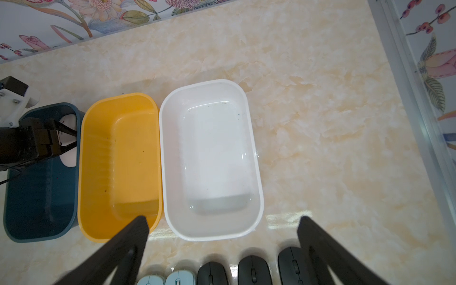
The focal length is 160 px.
The black mice at pixel (x=254, y=273) lies ahead of the gripper tips, along the gripper axis, by 0.081 metres.
The straight-line distance between the gripper tips and the yellow bin at pixel (x=121, y=193) is 0.338 metres.
The TCP must translate sideways to align with the black mice at pixel (x=254, y=273), by 0.051 metres right.
Viewed through the wrist-mounted camera, the black mice at pixel (x=254, y=273) is displaced vertically from the gripper's boresight by 0.221 metres down.
